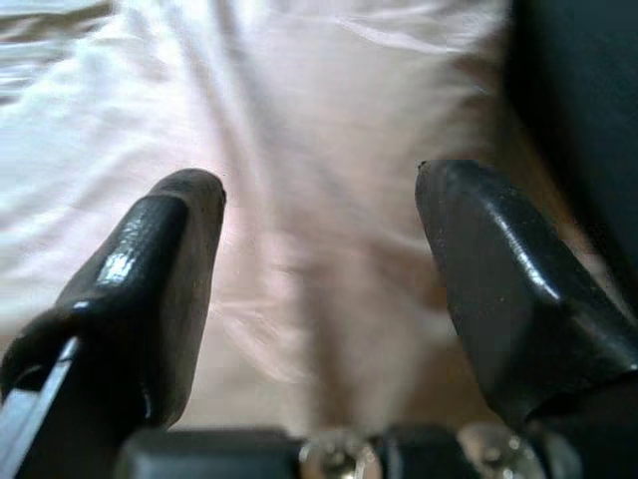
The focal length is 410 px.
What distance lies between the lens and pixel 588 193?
1.192 feet

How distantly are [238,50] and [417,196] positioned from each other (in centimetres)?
20.3

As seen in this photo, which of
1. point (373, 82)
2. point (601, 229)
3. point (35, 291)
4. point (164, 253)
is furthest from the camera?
point (601, 229)

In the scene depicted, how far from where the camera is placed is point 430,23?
26.2cm

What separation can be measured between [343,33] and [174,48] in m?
0.116

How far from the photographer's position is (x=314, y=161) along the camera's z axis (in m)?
0.191

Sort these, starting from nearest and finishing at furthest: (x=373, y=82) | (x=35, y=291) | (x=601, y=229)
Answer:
(x=35, y=291) → (x=373, y=82) → (x=601, y=229)

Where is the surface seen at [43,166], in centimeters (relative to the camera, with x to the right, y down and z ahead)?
(-15.0, -3.8, 21.5)

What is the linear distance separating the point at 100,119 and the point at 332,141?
0.144m

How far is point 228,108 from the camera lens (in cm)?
22.6

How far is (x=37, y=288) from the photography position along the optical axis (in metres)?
0.170

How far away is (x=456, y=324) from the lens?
80mm

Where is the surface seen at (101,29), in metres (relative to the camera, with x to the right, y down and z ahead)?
(-0.165, -0.155, 0.299)

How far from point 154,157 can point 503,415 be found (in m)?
0.202

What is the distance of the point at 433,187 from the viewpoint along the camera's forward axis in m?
0.089

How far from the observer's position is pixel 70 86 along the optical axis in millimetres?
260

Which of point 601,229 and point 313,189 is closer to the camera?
point 313,189

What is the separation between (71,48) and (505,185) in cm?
33.1

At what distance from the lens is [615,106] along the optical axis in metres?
0.319

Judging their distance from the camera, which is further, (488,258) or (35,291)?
(35,291)

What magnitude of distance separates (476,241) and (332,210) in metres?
0.104

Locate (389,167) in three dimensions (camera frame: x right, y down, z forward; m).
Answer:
(0.033, -0.032, 0.190)

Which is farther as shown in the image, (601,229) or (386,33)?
(601,229)
